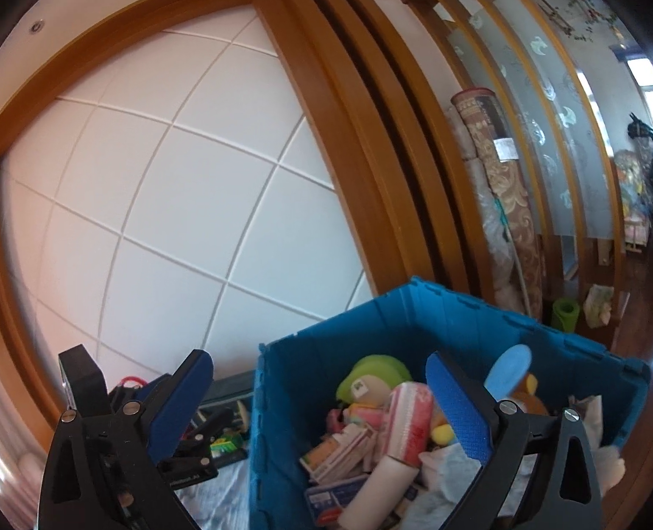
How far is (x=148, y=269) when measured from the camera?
71.7cm

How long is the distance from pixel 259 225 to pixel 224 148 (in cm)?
28.9

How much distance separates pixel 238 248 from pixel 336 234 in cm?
32.2

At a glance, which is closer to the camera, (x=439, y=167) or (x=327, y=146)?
(x=327, y=146)

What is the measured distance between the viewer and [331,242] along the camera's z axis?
2.832 ft

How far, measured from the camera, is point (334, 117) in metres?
0.716

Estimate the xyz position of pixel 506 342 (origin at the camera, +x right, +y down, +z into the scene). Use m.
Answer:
(0.269, 0.112, 0.308)

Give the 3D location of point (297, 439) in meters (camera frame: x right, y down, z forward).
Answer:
(-0.046, 0.283, 0.354)

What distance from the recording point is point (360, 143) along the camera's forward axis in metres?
0.741

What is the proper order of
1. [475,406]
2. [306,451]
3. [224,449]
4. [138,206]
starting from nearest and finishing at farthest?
[475,406]
[306,451]
[224,449]
[138,206]

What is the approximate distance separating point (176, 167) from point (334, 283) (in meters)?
0.663

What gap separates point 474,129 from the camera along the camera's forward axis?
0.820 m

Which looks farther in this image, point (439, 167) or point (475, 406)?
point (439, 167)

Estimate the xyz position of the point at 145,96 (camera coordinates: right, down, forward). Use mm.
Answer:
(-652, -628, 635)

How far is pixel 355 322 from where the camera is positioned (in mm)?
584

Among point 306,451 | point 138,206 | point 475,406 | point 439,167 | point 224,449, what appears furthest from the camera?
point 439,167

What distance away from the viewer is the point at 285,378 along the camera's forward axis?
531mm

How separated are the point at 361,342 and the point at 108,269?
85.8 centimetres

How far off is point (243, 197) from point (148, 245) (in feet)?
1.172

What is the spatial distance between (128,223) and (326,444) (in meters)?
0.856

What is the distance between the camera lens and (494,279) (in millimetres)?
888

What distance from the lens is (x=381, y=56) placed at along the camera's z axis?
0.688m
